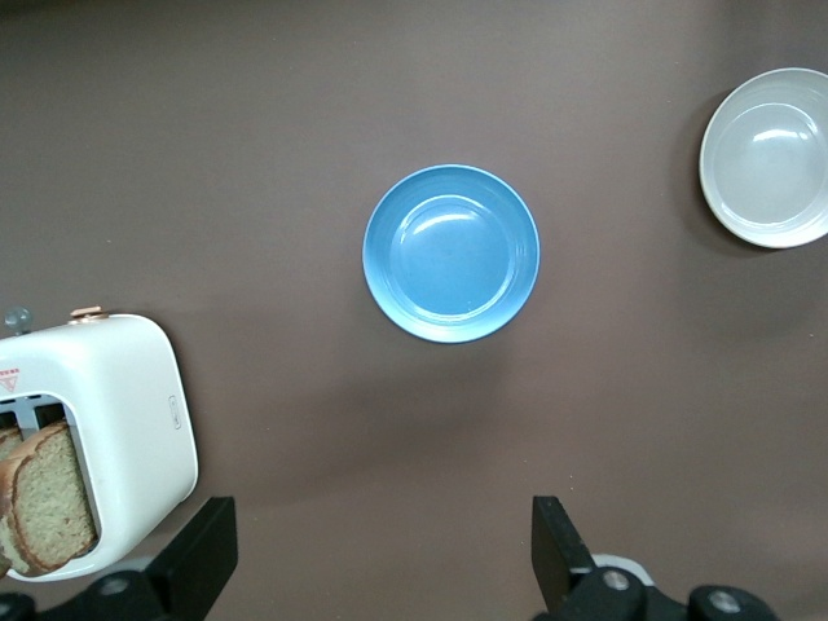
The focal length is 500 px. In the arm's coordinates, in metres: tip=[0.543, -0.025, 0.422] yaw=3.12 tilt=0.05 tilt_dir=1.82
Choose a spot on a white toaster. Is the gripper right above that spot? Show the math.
White toaster: pixel (101, 369)
Going straight down, the gripper lands at: (404, 321)
Error right in the image ≈ -0.273 m
Error up in the image ≈ -0.020 m
Image right, in the arm's axes = (cos(yaw), sin(yaw)) = (cos(3.12), sin(3.12)) = (-1.000, 0.022)
Image up, in the arm's axes = (-sin(yaw), cos(yaw)) = (-0.022, -1.000)
Move = error right × image right + error up × image up = -0.273 × (-1.000, 0.022) + (-0.020) × (-0.022, -1.000) = (0.273, 0.014) m
Goal = tip + move = (0.543, -0.025) + (0.273, 0.014) = (0.816, -0.011) m
Distance to move = √(0.273² + 0.014²) = 0.273 m
Lined up (within 0.02 m)? 0.273 ≥ 0.02, so no
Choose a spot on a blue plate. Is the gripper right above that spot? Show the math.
Blue plate: pixel (453, 246)
Going straight down, the gripper lands at: (404, 321)
Error right in the image ≈ 0.058 m
Error up in the image ≈ 0.084 m
Image right, in the arm's axes = (cos(yaw), sin(yaw)) = (cos(3.12), sin(3.12)) = (-1.000, 0.022)
Image up, in the arm's axes = (-sin(yaw), cos(yaw)) = (-0.022, -1.000)
Move = error right × image right + error up × image up = 0.058 × (-1.000, 0.022) + 0.084 × (-0.022, -1.000) = (-0.060, -0.083) m
Goal = tip + move = (0.543, -0.025) + (-0.060, -0.083) = (0.483, -0.108) m
Distance to move = √((-0.060)² + (-0.083)²) = 0.102 m
Lined up (within 0.02 m)? 0.102 ≥ 0.02, so no
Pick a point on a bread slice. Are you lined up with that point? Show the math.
Bread slice: pixel (47, 527)
Going straight down, the gripper lands at: (404, 321)
Error right in the image ≈ -0.286 m
Error up in the image ≈ -0.132 m
Image right, in the arm's axes = (cos(yaw), sin(yaw)) = (cos(3.12), sin(3.12)) = (-1.000, 0.022)
Image up, in the arm's axes = (-sin(yaw), cos(yaw)) = (-0.022, -1.000)
Move = error right × image right + error up × image up = -0.286 × (-1.000, 0.022) + (-0.132) × (-0.022, -1.000) = (0.289, 0.126) m
Goal = tip + move = (0.543, -0.025) + (0.289, 0.126) = (0.832, 0.101) m
Distance to move = √(0.289² + 0.126²) = 0.315 m
Lined up (within 0.02 m)? 0.315 ≥ 0.02, so no
